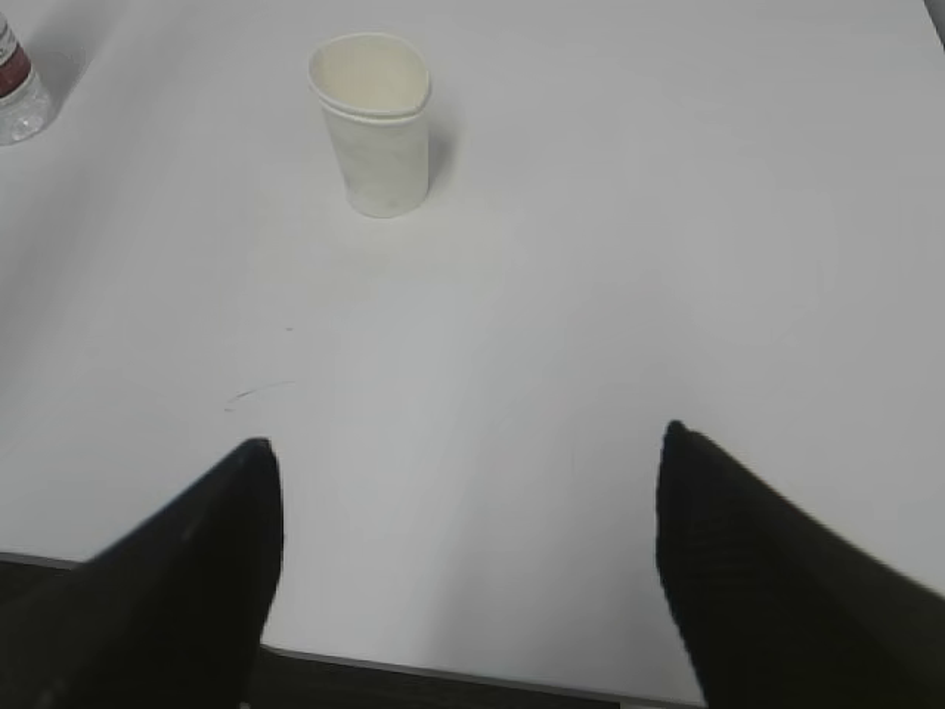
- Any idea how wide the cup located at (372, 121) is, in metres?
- About 0.058 metres
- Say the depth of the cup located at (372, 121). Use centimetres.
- About 38.9 centimetres
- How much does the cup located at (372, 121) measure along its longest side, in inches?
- About 4.2 inches
